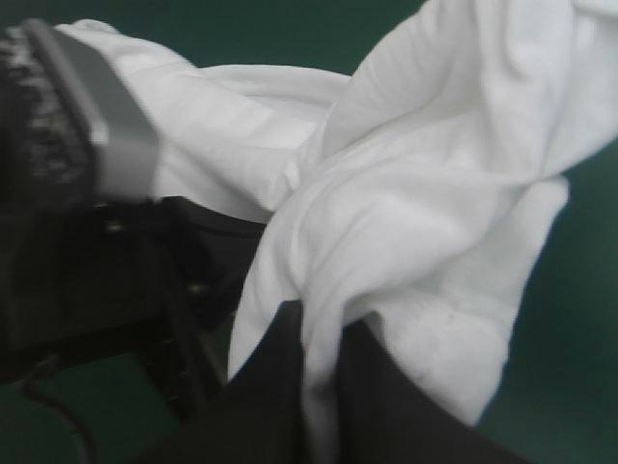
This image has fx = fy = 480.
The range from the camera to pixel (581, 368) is 18.9cm.
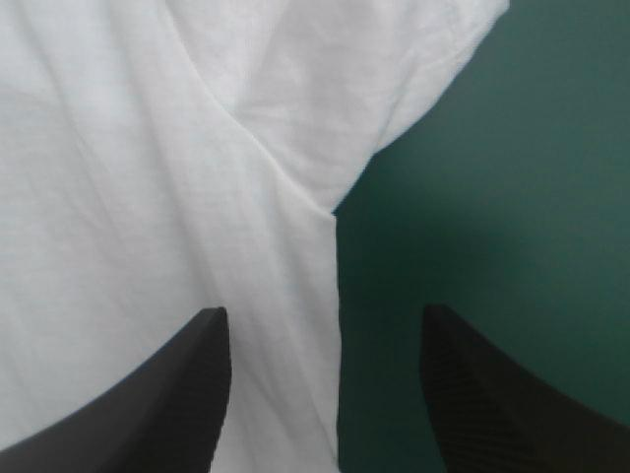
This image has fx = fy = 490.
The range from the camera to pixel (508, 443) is 7.1cm.
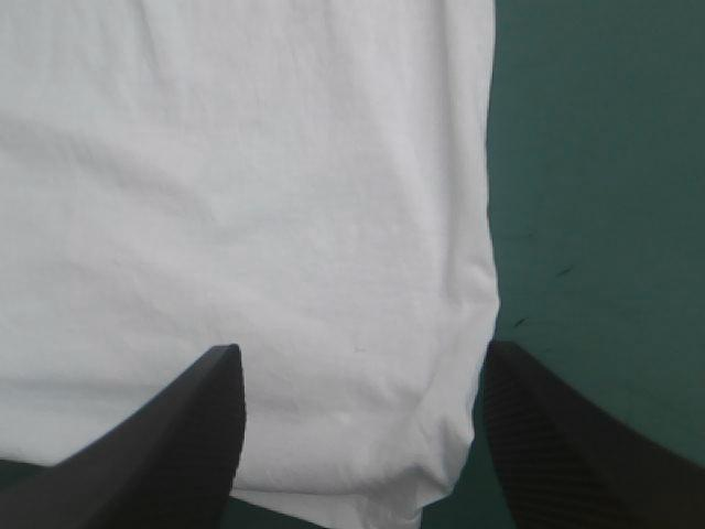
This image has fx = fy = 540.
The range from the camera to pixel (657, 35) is 27.2cm.
